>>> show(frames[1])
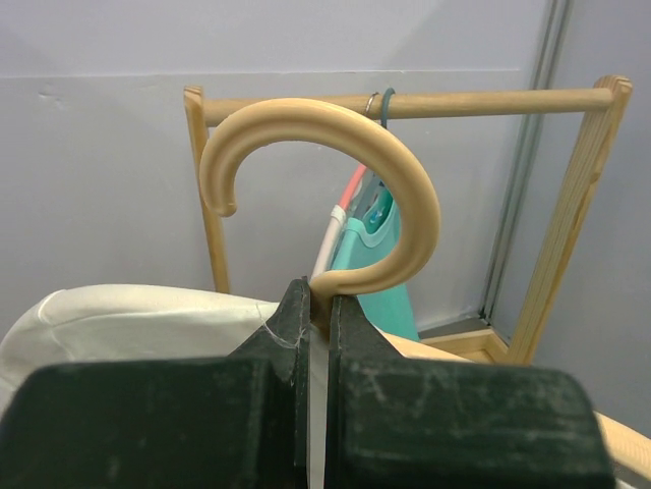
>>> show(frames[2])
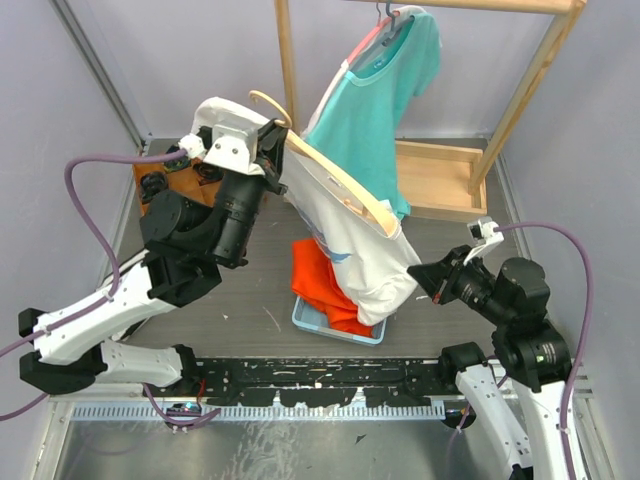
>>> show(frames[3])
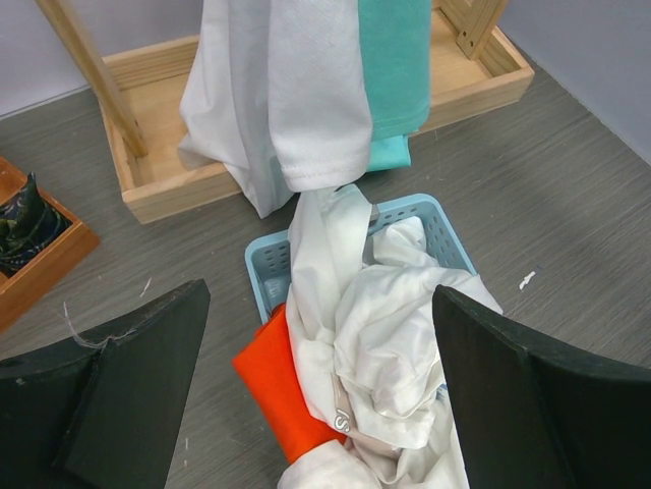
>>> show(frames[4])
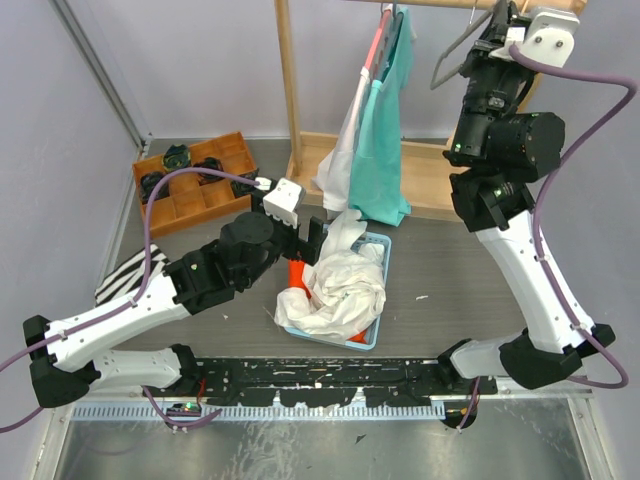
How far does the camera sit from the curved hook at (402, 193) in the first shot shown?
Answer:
About 94 mm
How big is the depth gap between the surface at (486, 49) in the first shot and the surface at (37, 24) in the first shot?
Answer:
About 229 mm
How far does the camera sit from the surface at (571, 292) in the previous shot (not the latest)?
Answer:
About 476 mm
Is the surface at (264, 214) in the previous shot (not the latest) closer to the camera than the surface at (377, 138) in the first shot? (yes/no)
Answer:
No
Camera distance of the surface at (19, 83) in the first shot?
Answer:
About 511 mm
